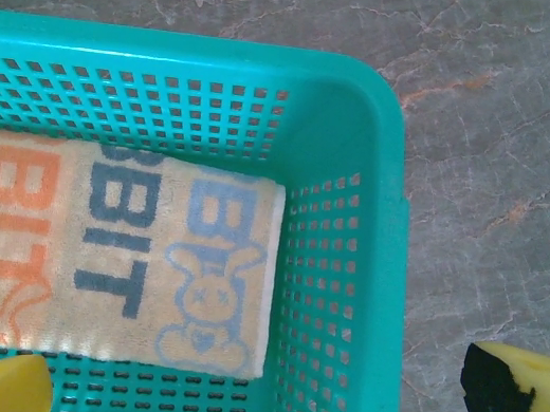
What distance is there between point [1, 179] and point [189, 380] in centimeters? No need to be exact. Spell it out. seventeen centimetres
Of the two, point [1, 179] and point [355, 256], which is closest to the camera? point [355, 256]
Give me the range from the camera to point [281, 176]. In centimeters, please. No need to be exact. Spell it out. twenty-seven centimetres
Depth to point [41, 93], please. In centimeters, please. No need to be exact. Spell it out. twenty centimetres
